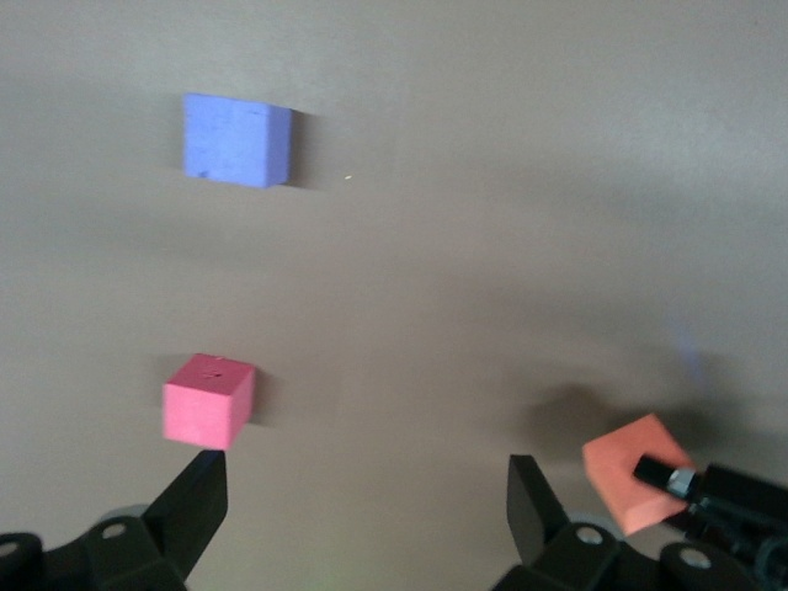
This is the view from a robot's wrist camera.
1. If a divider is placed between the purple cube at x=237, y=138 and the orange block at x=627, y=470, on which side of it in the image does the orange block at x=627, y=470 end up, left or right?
right
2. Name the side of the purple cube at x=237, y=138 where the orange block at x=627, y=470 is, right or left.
right
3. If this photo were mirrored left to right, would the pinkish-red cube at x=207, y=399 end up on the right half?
yes
